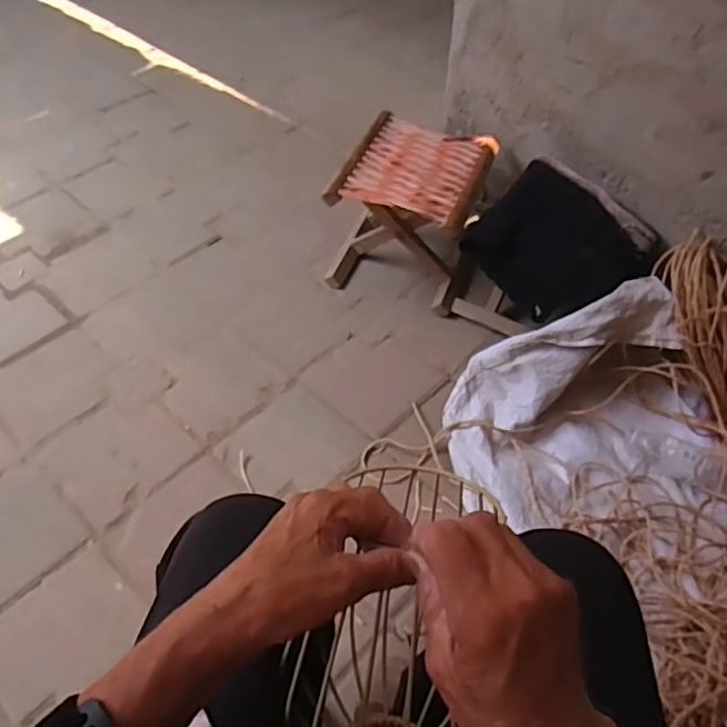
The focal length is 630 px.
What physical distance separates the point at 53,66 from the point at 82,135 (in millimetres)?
428

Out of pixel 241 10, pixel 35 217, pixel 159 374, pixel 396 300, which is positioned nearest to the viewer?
pixel 159 374

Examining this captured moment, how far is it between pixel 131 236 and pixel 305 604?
1293mm

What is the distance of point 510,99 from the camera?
4.153 ft

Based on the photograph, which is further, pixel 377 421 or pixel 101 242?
pixel 101 242

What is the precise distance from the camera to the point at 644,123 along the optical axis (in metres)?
1.106

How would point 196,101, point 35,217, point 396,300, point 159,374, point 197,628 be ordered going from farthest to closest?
point 196,101 > point 35,217 > point 396,300 > point 159,374 > point 197,628

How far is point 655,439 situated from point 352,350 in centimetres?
57.9

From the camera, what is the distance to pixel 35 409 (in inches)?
44.43

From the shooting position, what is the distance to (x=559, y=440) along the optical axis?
1.095 meters

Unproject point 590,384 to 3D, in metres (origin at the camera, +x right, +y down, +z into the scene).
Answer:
(0.415, 0.037, 1.123)

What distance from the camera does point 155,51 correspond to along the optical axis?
2030mm

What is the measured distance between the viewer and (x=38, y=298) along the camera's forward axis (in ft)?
4.258

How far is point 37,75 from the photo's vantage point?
1927 millimetres

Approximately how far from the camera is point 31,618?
0.904 m

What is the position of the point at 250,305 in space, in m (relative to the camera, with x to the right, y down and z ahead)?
(-0.230, -0.121, 1.303)

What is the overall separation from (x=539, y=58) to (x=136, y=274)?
36.48 inches

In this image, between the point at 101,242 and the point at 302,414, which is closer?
the point at 302,414

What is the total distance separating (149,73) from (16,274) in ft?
2.940

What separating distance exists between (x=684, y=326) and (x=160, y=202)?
3.880 feet

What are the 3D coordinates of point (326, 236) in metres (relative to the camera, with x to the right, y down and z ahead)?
(-0.082, -0.289, 1.422)

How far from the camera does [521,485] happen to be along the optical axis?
100.4 centimetres

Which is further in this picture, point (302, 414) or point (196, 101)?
point (196, 101)
